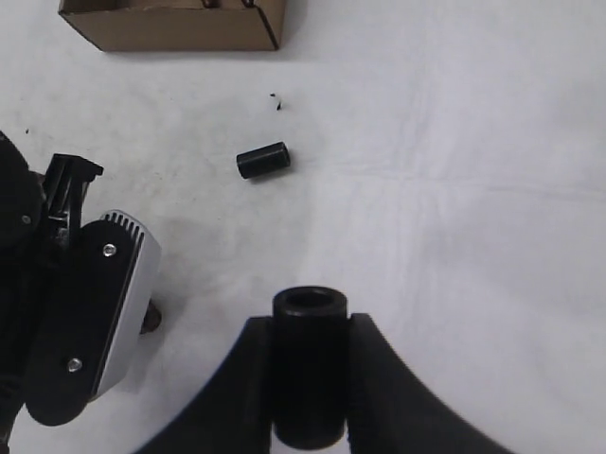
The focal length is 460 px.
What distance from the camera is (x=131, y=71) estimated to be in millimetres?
365

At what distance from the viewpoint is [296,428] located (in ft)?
0.34

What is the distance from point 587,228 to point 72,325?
0.916 ft

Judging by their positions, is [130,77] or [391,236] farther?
[130,77]

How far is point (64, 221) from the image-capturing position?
192 millimetres

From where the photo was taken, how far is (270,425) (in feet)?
0.33

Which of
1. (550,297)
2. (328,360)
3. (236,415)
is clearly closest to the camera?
(236,415)

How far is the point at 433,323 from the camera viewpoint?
0.28 m

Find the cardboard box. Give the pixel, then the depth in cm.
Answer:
(174, 23), 32.4 cm

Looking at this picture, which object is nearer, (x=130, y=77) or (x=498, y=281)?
(x=498, y=281)

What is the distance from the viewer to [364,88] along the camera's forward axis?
32.6 cm

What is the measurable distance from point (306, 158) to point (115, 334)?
7.01 inches

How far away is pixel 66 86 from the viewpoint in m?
0.37

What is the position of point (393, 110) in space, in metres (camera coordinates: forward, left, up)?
(0.318, -0.060, 0.066)

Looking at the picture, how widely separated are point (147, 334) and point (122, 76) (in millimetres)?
198

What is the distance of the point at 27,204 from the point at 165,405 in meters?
0.19

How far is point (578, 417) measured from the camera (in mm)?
261

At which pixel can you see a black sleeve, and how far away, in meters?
(310,377), 0.101 meters

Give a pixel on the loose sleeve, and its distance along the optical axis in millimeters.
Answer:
(263,158), 311 millimeters

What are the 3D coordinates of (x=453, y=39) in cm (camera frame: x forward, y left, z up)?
(32.1, -10.1, 11.5)
